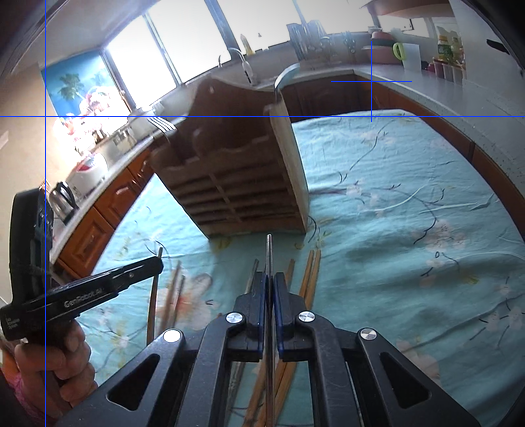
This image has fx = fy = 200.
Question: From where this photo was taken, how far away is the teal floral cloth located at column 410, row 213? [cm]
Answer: 18.3 cm

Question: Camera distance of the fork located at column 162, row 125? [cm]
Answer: 21.0 cm

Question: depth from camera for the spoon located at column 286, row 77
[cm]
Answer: 14.9 cm

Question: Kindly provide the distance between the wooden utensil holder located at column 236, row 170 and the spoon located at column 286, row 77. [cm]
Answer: 10.2 cm

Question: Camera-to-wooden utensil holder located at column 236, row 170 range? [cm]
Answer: 17.8 cm

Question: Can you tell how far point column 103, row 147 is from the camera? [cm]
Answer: 123.2 cm

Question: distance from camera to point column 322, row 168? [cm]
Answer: 29.6 cm

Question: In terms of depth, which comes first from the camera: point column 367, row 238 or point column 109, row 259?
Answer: point column 367, row 238

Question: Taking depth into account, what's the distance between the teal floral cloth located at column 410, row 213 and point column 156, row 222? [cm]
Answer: 41.8 cm

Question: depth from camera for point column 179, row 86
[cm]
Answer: 144.4 cm

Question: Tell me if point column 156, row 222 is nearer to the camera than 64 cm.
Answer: yep

